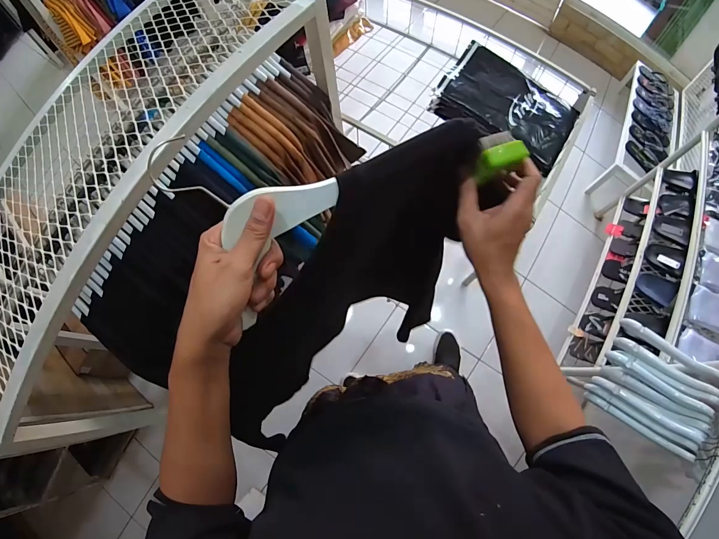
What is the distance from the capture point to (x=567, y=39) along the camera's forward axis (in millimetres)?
1744

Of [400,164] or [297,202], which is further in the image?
[400,164]

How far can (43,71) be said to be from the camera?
193.6cm

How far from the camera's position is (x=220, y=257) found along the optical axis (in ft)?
0.94

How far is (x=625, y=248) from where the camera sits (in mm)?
1153

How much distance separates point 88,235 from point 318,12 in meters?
0.52

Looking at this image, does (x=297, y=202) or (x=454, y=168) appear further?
(x=454, y=168)

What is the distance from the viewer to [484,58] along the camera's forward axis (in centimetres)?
104.1

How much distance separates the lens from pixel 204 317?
283 millimetres

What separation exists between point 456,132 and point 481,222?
0.10 m

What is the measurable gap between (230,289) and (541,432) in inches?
13.94

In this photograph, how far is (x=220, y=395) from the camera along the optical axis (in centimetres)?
32.1

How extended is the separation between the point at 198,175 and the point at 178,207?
0.07 meters

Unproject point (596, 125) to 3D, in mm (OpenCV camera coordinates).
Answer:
(1311, -785, 1673)

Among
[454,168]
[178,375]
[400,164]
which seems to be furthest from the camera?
[454,168]

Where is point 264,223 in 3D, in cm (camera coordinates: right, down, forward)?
(-7.6, -3.7, 29.4)

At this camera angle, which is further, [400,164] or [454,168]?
[454,168]

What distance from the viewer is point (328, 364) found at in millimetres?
1437

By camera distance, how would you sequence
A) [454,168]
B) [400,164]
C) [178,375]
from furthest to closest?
[454,168] > [400,164] > [178,375]

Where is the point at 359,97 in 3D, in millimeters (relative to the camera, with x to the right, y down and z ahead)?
(-1, -572, 1164)

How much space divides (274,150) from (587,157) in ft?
5.26

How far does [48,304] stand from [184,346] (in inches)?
12.57

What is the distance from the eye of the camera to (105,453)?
1.13m
